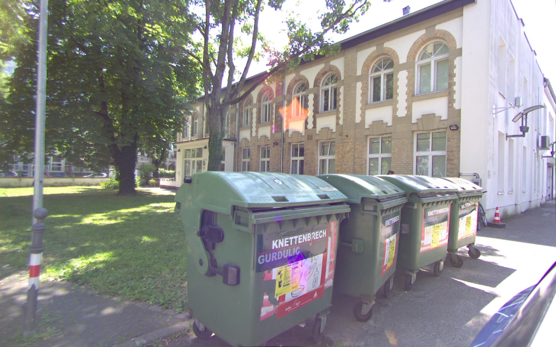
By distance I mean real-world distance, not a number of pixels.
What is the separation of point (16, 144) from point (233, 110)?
40.4 ft

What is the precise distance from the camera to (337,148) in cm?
1417

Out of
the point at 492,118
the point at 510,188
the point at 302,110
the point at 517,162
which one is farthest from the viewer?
the point at 302,110

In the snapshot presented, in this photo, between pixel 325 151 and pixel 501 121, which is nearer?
pixel 501 121

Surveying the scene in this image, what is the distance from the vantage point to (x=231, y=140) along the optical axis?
20.2 m

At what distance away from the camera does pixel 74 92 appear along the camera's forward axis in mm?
13850

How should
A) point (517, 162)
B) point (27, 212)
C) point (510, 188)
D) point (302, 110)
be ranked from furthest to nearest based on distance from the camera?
point (302, 110) → point (517, 162) → point (510, 188) → point (27, 212)

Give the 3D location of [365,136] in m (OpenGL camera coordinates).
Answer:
(4.16, 1.47, -13.10)

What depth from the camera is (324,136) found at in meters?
14.7

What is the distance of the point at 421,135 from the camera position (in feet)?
39.0

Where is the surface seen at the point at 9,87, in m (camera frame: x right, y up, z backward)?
(-12.91, 3.88, -14.02)

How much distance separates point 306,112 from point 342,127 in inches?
103

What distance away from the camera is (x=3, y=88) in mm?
13610

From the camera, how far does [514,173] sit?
1273 centimetres

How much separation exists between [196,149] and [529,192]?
885 inches

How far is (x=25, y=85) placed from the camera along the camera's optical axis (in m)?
14.4

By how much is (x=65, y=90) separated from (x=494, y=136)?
56.2 ft

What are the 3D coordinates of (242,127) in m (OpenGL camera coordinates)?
(-2.24, 2.89, -20.27)

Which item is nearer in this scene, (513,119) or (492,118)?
(492,118)

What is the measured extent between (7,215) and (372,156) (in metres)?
13.0

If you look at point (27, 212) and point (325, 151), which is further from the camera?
point (325, 151)

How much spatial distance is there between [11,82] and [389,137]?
57.0 feet

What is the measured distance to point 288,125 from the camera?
16848 mm
